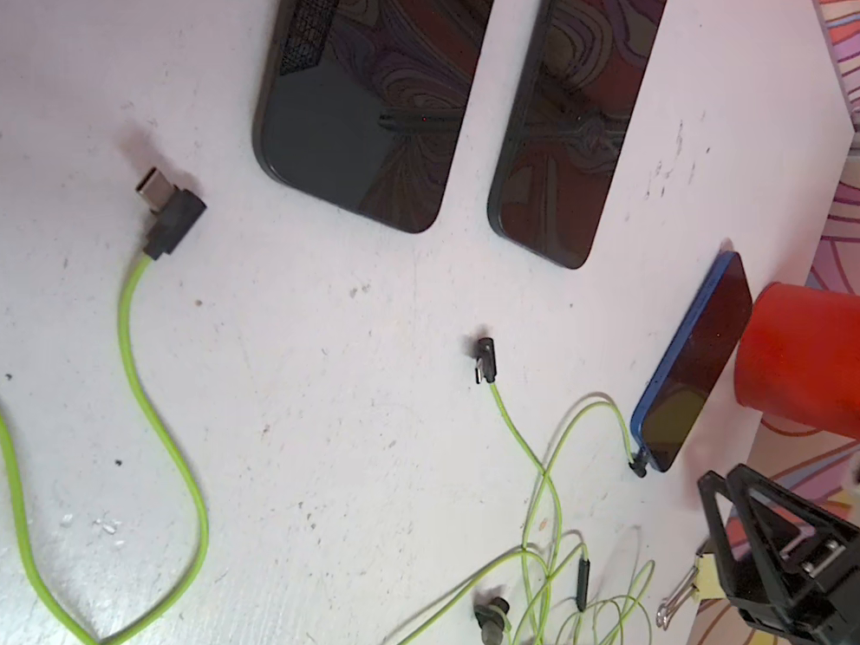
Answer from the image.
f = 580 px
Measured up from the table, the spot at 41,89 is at 0 millimeters.
